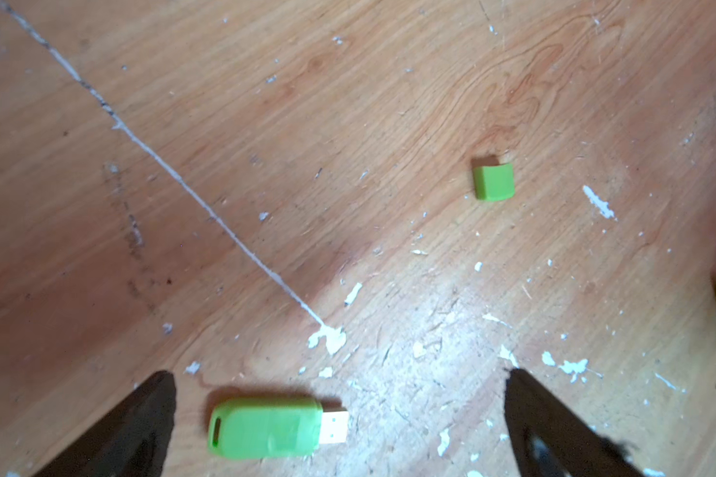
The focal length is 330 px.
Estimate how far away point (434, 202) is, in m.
0.160
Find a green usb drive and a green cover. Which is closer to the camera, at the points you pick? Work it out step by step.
Green usb drive: at (255, 426), depth ≈ 12.7 cm
Green cover: at (495, 182), depth ≈ 16.2 cm
Depths: 12.7 < 16.2
Closer to the camera: green usb drive
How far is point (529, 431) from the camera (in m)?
0.081
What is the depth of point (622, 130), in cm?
19.8
